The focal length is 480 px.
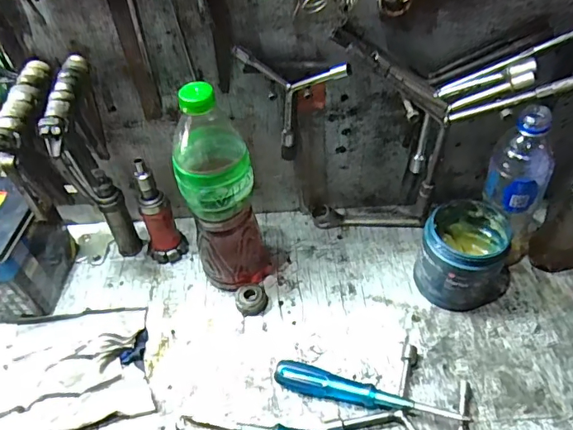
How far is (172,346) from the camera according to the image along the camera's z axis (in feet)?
1.814

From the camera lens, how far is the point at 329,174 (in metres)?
0.629

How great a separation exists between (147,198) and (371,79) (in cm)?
29.4

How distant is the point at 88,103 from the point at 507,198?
46.2 cm

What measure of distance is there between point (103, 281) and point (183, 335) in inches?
5.55

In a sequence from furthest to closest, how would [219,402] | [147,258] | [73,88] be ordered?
[147,258] > [219,402] > [73,88]

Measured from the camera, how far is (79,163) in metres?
0.470

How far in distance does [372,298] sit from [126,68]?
0.383 m

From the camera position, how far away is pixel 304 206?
2.191 ft

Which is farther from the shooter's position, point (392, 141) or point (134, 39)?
point (392, 141)

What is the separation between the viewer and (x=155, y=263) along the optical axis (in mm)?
633

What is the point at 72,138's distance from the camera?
0.452m

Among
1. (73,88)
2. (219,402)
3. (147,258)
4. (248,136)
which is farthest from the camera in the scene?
(147,258)

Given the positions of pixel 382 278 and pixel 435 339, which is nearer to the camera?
pixel 435 339

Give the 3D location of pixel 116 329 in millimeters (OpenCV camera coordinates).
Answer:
(-201, 135, 561)

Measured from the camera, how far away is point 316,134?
0.574 metres

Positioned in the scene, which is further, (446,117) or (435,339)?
(435,339)

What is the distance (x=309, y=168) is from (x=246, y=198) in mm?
145

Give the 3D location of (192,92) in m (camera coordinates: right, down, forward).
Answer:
(-0.083, -0.108, 0.421)

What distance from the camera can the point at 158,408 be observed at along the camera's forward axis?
1.650 ft

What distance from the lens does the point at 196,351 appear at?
549 mm

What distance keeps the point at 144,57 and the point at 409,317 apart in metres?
0.408

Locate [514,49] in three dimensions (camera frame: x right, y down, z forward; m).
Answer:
(0.228, -0.165, 0.475)
